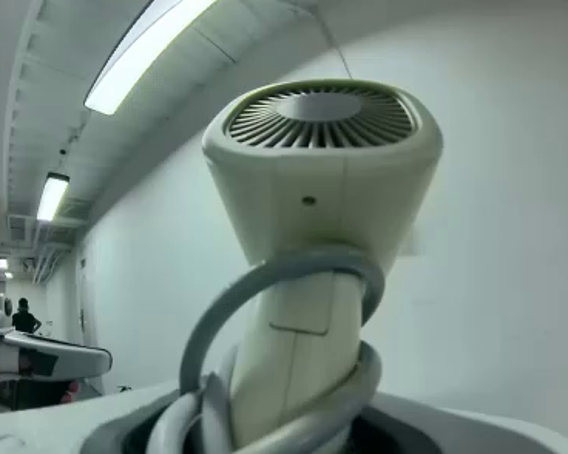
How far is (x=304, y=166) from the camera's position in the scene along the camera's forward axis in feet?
0.216

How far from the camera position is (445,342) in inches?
23.60

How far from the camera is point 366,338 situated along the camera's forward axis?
2.381 feet

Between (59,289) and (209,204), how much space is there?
4.773m

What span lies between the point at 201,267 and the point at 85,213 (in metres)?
2.999

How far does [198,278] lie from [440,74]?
4.850 feet

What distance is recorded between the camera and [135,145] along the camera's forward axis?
6.577 ft

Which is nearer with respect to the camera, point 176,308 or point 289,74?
point 289,74

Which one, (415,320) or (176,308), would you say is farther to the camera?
(176,308)

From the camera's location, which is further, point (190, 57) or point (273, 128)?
point (190, 57)

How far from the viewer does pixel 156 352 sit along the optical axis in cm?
135.4

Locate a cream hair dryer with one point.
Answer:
[317,241]

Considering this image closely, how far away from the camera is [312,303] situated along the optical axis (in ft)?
0.246

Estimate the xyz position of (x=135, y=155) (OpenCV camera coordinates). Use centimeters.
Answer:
(-148.4, -77.3, 208.2)

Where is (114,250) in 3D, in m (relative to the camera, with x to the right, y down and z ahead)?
(-1.698, 0.196, 1.992)

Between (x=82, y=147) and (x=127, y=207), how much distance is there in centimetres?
76.6

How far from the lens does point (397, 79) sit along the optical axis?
84.9 centimetres

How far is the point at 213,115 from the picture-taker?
143.2cm
